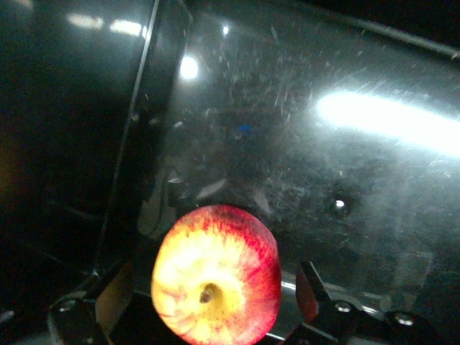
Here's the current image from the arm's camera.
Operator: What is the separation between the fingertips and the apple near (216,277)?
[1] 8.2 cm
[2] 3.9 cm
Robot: 2
